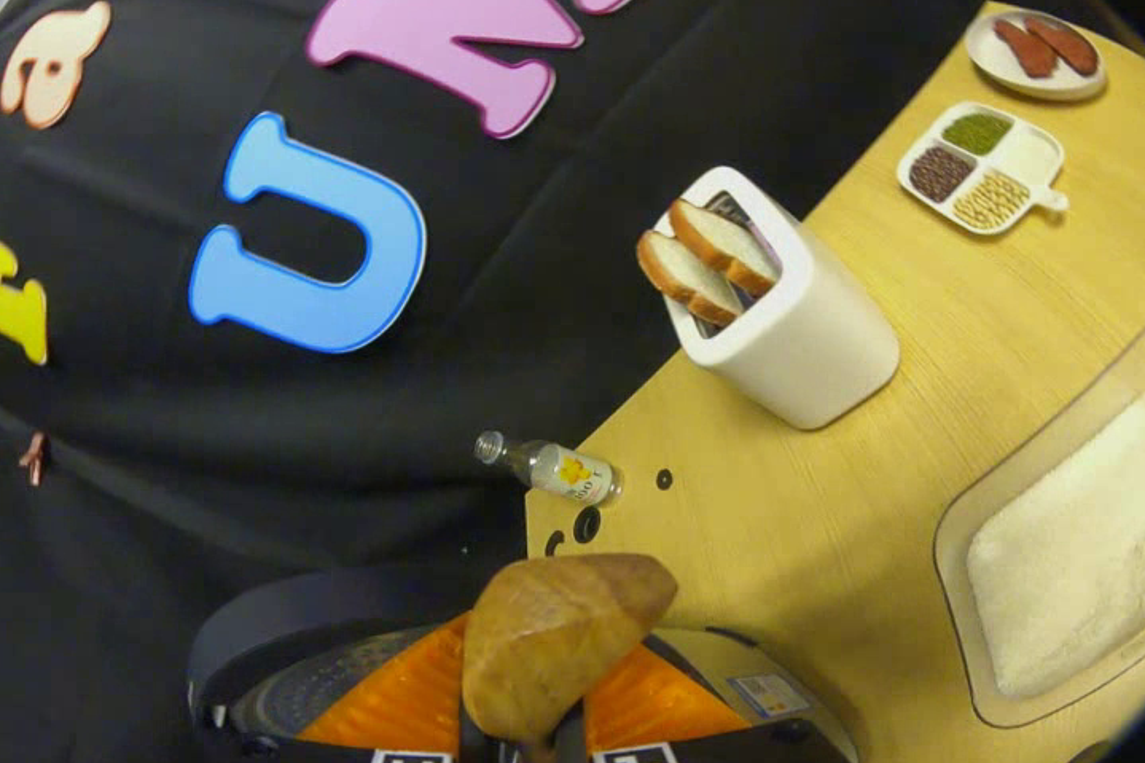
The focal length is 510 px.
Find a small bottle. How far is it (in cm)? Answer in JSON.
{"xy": [548, 465], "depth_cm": 58.9}
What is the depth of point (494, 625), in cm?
8.8
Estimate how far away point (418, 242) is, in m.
0.57
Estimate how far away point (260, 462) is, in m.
0.75
